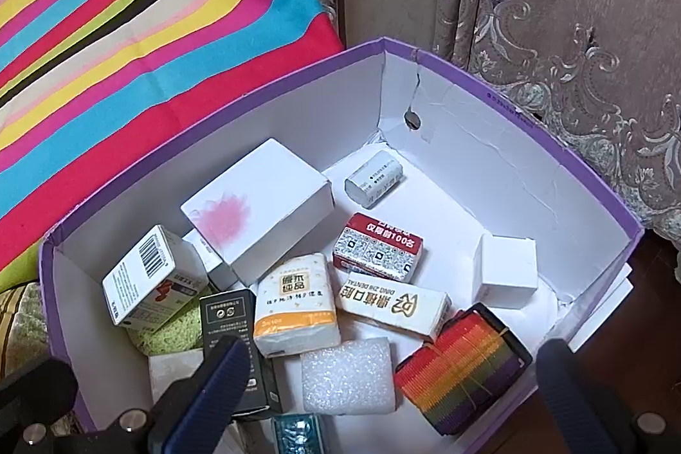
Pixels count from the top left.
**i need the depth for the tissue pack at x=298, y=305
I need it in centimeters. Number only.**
24

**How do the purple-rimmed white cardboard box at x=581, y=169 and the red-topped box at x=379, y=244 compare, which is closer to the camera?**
purple-rimmed white cardboard box

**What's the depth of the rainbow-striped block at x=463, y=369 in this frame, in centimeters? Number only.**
24

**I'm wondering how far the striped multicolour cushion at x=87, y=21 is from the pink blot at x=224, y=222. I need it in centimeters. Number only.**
44

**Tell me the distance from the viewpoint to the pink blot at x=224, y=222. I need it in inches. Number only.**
10

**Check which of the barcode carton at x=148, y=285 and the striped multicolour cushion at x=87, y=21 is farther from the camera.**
striped multicolour cushion

